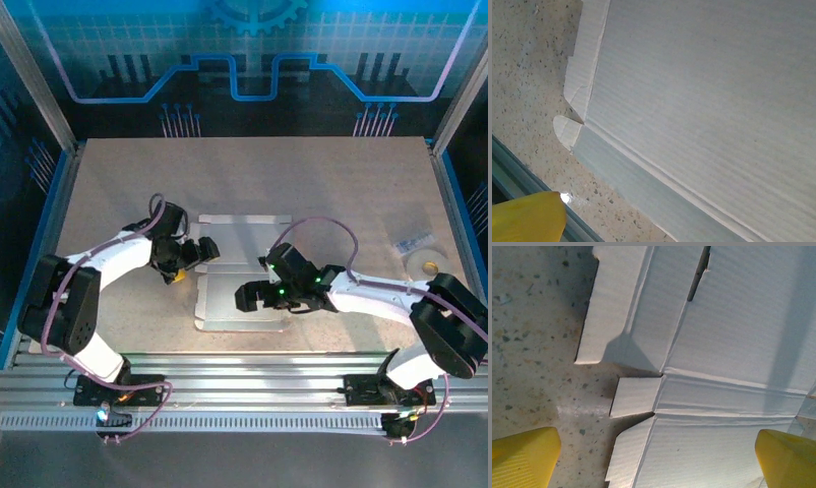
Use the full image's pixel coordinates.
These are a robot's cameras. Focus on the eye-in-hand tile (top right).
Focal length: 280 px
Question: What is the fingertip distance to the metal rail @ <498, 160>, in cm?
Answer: 29.1 cm

